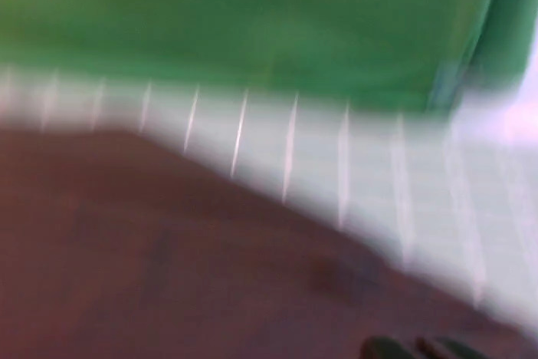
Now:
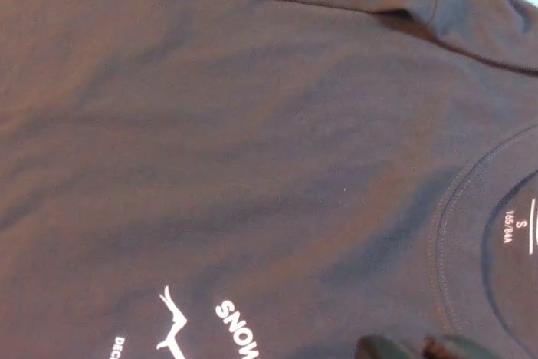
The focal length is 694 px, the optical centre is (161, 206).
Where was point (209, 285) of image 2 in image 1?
out of view
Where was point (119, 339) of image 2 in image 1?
out of view
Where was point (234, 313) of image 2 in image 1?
out of view
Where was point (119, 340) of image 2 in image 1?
out of view
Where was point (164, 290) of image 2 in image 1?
out of view
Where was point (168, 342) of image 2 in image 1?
out of view
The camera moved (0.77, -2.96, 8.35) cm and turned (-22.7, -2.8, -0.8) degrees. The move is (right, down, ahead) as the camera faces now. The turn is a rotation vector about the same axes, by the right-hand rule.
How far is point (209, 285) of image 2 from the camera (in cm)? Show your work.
Match in image 1: out of view, so can't triangulate
Depth ~ 35.7 cm
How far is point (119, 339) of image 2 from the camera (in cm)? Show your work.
Match in image 1: out of view, so can't triangulate
Depth ~ 34.7 cm
